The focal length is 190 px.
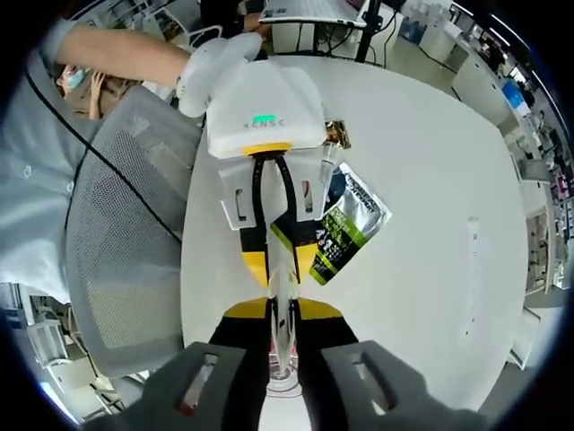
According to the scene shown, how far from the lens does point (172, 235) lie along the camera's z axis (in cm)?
29.1

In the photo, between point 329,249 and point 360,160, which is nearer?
point 329,249

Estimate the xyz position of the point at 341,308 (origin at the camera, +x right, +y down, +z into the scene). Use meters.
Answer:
(0.083, 0.136, 0.244)

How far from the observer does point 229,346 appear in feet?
0.189

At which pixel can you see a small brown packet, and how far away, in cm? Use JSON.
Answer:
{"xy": [337, 139], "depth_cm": 30.5}

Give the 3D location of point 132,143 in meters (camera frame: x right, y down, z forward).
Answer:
(-0.228, -0.108, 0.199)

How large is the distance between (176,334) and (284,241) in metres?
0.253

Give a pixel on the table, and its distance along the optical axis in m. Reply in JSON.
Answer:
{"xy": [430, 180], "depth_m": 0.288}

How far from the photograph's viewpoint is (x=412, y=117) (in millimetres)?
324

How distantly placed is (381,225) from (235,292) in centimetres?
24.5

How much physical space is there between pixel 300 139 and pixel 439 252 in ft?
1.123

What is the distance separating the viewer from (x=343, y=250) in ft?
0.859

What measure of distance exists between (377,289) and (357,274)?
4.4 centimetres

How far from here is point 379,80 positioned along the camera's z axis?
1.156ft

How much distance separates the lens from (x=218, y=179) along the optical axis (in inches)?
11.59

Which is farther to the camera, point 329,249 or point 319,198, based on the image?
point 329,249

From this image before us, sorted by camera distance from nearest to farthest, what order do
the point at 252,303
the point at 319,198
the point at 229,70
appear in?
the point at 229,70 → the point at 252,303 → the point at 319,198

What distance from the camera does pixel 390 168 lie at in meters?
0.293

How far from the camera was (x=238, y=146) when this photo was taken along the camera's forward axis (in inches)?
3.44

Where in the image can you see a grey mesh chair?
(126, 233)
